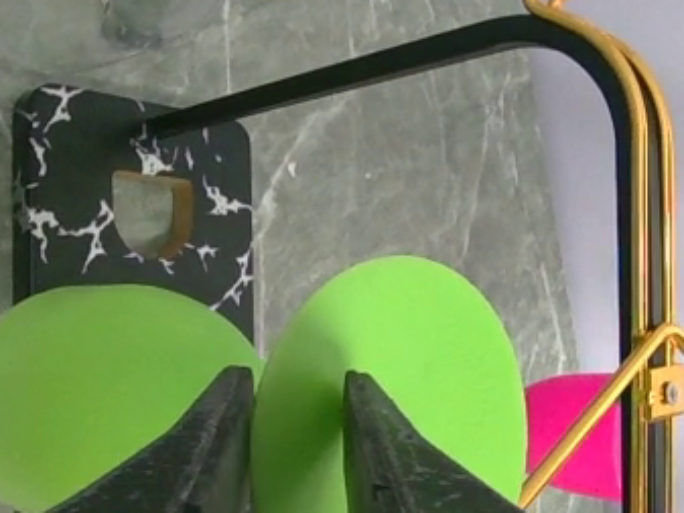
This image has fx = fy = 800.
closer to camera: the spot at pixel [406, 325] or the spot at pixel [626, 398]?

the spot at pixel [406, 325]

Find the distance between the spot at pixel [654, 422] and the spot at pixel [626, 398]. Answer in inches.

approx. 0.4 in

In three-dimensional space, how far apart are the spot at pixel [380, 479] and the spot at pixel [583, 286] (inches)?

approx. 29.5 in

I'd like the distance from the camera to the spot at pixel [380, 479]. Answer in inches.

approx. 3.7 in

Given the spot at pixel [583, 286] and the spot at pixel [654, 422], return the one closer to the camera.

the spot at pixel [654, 422]

What's the distance from my viewpoint to the spot at pixel [644, 9] (inches)?

approx. 28.7 in

